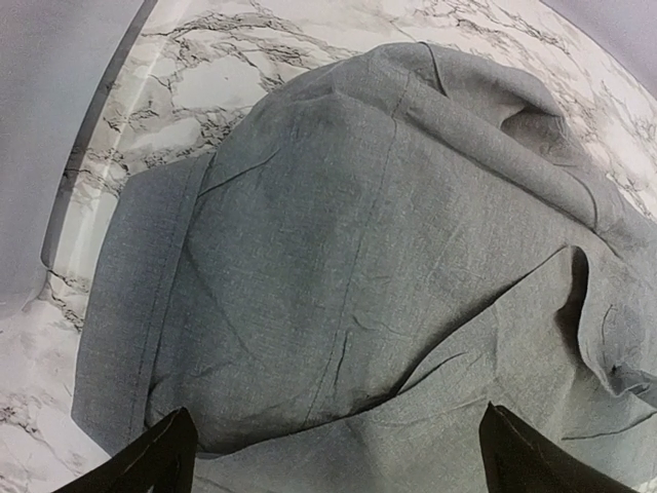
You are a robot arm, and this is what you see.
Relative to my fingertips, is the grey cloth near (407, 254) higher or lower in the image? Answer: Higher.
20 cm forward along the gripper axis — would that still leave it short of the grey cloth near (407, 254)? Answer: No.
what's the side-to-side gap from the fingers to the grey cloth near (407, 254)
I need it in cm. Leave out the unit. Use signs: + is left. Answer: -3.6
